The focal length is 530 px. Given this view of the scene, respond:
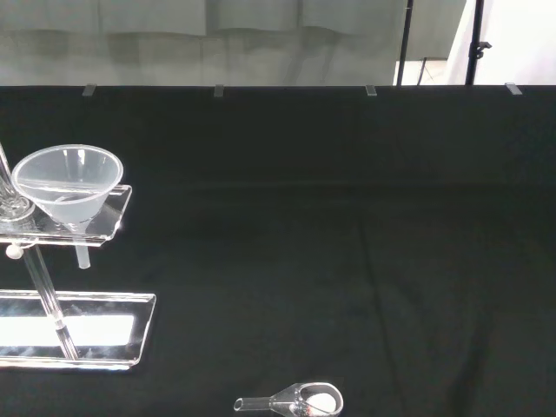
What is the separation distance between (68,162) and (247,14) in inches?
32.03

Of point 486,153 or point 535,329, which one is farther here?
point 486,153

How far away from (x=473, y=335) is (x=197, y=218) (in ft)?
1.27

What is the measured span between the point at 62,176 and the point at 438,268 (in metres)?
0.46

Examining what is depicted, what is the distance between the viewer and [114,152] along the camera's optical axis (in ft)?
2.84

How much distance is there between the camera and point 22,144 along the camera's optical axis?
877 millimetres

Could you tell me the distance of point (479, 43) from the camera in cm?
130.5

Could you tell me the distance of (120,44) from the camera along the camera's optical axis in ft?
3.95

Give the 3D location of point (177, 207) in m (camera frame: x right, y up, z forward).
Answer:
(-0.148, 0.003, 0.766)

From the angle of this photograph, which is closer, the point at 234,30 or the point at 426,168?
the point at 426,168

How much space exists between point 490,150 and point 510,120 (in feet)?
0.39

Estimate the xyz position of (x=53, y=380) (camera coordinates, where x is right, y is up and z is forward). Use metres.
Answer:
(-0.233, -0.177, 0.550)

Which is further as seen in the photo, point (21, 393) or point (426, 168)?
point (426, 168)

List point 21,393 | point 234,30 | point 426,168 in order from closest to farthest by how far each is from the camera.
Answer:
point 21,393, point 426,168, point 234,30

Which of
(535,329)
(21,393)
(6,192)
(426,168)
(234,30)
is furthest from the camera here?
(234,30)

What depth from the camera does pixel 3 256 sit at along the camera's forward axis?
2.249 ft

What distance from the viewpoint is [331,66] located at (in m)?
1.30

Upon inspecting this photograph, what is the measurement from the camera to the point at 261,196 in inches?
30.98

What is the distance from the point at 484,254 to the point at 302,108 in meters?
0.44

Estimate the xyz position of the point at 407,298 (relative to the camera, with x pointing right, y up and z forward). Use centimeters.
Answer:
(15.4, -10.8, 64.5)

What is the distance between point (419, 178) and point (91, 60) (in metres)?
0.81

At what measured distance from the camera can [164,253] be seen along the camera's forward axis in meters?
0.69

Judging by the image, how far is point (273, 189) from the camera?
0.80 meters
